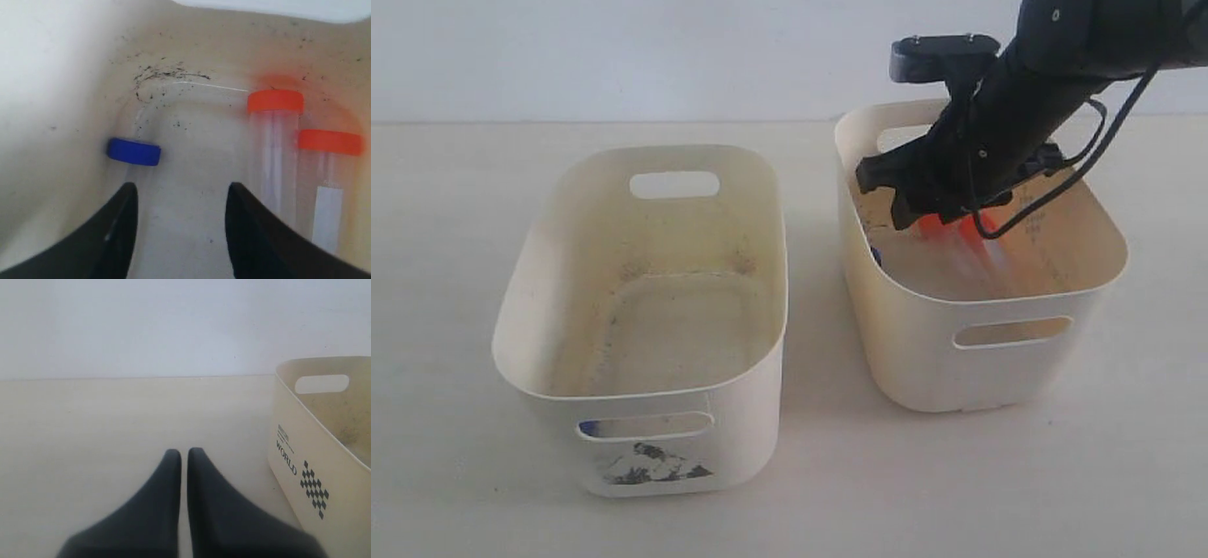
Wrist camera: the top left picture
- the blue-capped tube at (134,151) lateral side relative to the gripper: left
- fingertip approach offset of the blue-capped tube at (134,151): 0.075 meters
